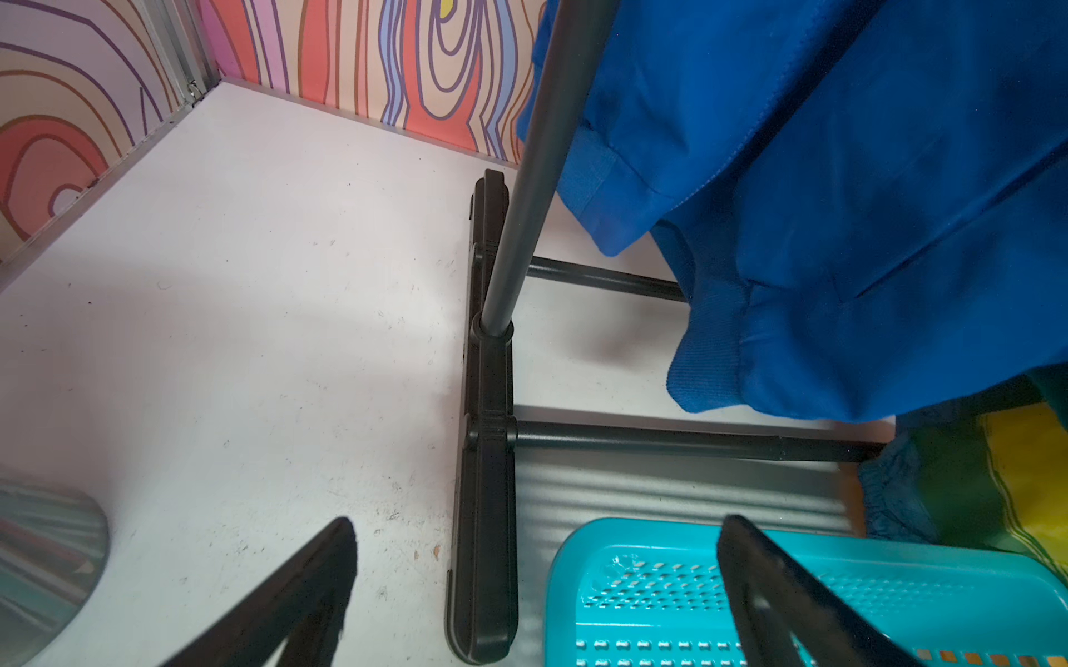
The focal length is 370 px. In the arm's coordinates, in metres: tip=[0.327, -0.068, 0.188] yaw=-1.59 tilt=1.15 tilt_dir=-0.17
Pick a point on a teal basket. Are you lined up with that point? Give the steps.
Teal basket: pixel (969, 607)
Going straight down, the gripper lands at: (451, 592)
Error right in the picture: about 0.327 m
Error up in the picture: about -0.007 m
Picture right, in the arm's axes = (cos(yaw), sin(yaw)) = (cos(-1.59), sin(-1.59)) = (-0.019, -1.000)
Picture up, in the arm's axes = (-sin(yaw), cos(yaw)) = (1.000, -0.019)
Move = error right * picture right + error up * picture up = 0.327 * (-0.019, -1.000) + (-0.007) * (1.000, -0.019) = (-0.013, -0.327) m
New position = tip + move = (0.327, -0.068) + (-0.013, -0.327) = (0.314, -0.395) m
Length of the move = sqrt((-0.013)^2 + (-0.327)^2) = 0.327 m
Lined up (within 0.02 m)? 0.327 >= 0.02, so no
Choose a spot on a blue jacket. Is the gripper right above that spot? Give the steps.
Blue jacket: pixel (869, 260)
Going straight down, the gripper lands at: (451, 592)
Error right in the picture: about 0.119 m
Error up in the picture: about 0.088 m
Picture right, in the arm's axes = (cos(yaw), sin(yaw)) = (cos(-1.59), sin(-1.59)) = (-0.019, -1.000)
Picture up, in the arm's axes = (-sin(yaw), cos(yaw)) = (1.000, -0.019)
Move = error right * picture right + error up * picture up = 0.119 * (-0.019, -1.000) + 0.088 * (1.000, -0.019) = (0.086, -0.121) m
New position = tip + move = (0.327, -0.068) + (0.086, -0.121) = (0.413, -0.189) m
Length of the move = sqrt(0.086^2 + (-0.121)^2) = 0.148 m
Lined up (within 0.02 m)? 0.148 >= 0.02, so no
